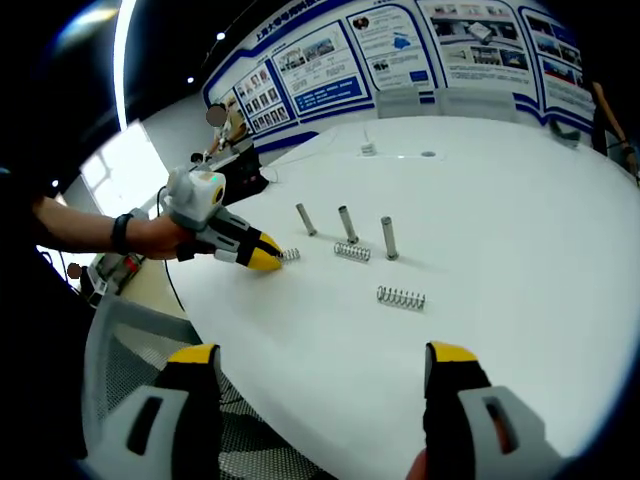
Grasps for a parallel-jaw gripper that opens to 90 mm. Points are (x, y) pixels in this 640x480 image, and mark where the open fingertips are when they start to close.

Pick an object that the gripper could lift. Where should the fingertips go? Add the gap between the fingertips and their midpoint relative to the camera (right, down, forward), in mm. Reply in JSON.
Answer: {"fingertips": [[363, 293], [440, 302]], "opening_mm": 85, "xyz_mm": [81, 53, 205]}

